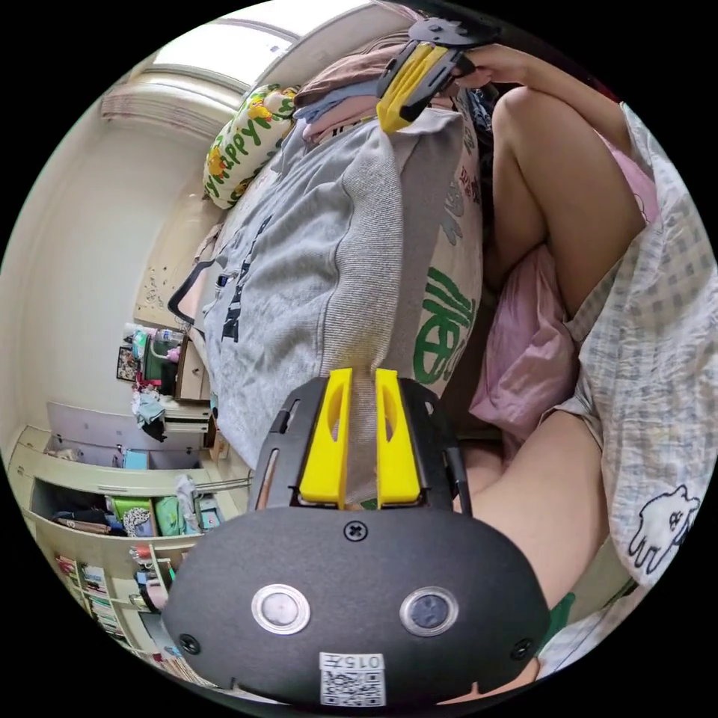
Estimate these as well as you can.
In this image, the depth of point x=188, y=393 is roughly 59 in.
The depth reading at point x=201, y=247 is 52 in.
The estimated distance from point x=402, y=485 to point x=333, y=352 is 5 in.
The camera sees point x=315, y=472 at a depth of 3 in.
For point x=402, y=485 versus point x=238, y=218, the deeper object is point x=238, y=218.
